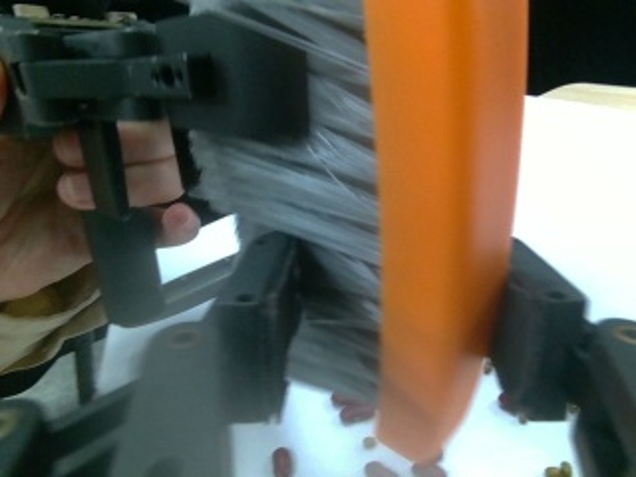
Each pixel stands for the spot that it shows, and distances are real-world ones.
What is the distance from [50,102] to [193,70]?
42mm

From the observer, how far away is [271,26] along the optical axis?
85mm

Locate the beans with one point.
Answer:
(352, 408)

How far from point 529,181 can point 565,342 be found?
0.303 metres

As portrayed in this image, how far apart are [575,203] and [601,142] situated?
0.331 ft

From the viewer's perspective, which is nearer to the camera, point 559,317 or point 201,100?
point 559,317

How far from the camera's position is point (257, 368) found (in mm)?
73

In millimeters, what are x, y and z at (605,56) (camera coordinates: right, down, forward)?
(703, -446, 1006)

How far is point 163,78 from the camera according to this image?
9.5cm

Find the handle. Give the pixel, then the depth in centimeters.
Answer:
[442,217], 7.5 centimeters

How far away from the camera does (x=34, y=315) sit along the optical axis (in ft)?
0.661

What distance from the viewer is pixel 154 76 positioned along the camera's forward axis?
0.096 metres

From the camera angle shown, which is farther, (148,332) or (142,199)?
(148,332)

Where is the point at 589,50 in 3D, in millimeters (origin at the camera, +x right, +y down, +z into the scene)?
(660, -457, 1002)

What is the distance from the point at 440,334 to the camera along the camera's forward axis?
8.5 cm

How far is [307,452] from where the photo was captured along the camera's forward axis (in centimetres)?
20.3

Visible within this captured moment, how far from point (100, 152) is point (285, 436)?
0.525ft

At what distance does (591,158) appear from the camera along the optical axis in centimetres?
33.3

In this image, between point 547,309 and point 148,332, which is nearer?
point 547,309
